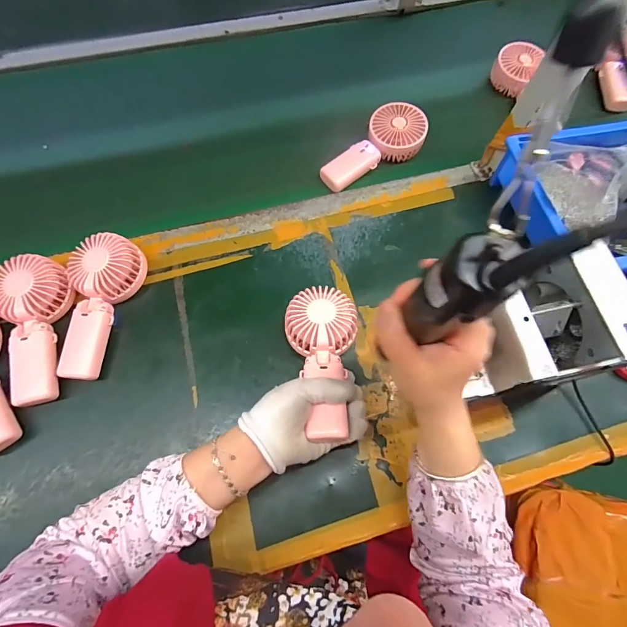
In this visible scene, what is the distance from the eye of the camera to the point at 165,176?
0.582 metres

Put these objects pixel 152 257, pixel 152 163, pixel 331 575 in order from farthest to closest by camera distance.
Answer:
pixel 152 163 → pixel 152 257 → pixel 331 575

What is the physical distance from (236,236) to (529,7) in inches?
28.67

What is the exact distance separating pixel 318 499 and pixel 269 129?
55.4cm

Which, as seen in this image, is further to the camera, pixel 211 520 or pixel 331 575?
pixel 331 575

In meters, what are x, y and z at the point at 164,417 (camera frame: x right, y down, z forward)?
(-0.176, 0.122, 0.422)

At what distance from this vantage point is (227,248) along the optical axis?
50.5cm

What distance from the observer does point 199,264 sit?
49.3 cm

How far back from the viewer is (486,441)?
41.6 cm

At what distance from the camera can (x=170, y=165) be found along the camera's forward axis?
22.82 inches

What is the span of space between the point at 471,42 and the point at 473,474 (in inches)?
29.48

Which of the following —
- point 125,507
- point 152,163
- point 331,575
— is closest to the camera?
point 125,507

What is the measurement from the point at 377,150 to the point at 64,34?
0.609 meters

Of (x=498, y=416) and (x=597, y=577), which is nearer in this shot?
(x=498, y=416)

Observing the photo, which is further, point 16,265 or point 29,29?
point 29,29

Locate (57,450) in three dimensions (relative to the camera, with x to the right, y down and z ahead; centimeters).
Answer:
(-29.0, 15.5, 40.6)

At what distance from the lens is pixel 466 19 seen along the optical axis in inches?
26.76

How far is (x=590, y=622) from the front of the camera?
1.621 ft

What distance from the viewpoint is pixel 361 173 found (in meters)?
0.546

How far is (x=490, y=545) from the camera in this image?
1.009 feet

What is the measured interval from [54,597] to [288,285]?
36.2 centimetres

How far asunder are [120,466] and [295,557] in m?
0.215

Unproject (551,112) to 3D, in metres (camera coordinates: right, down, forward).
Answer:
(0.291, -0.246, 0.438)
